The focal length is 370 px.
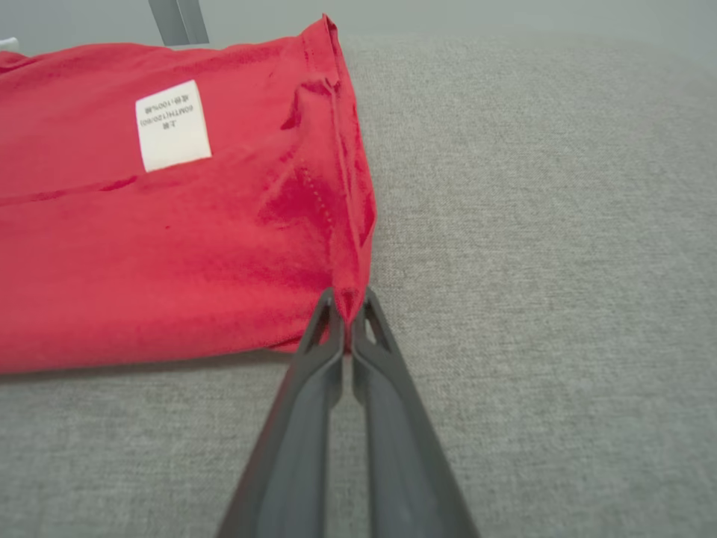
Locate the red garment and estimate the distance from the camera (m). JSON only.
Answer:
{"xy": [81, 262], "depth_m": 0.119}

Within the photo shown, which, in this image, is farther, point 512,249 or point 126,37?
point 126,37

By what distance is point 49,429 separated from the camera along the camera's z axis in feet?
0.330

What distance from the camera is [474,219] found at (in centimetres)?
15.7

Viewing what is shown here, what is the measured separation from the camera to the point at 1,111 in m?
0.176

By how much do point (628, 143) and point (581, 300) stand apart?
0.382 feet

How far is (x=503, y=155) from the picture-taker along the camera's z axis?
186mm

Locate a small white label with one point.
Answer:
(174, 126)

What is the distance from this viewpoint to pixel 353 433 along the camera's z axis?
0.104 m

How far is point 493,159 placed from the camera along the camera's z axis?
0.183 metres

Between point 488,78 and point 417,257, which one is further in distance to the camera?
point 488,78

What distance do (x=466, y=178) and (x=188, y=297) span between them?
12.9 centimetres

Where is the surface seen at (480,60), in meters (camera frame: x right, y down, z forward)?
(0.085, -0.146, 0.261)

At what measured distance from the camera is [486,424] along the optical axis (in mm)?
108

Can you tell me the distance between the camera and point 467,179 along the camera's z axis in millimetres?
173

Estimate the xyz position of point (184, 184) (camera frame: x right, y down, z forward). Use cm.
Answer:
(-6.9, -3.4, 14.2)

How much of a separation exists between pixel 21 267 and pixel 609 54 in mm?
382

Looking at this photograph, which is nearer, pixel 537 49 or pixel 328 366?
pixel 328 366

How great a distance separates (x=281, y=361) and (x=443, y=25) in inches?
24.40
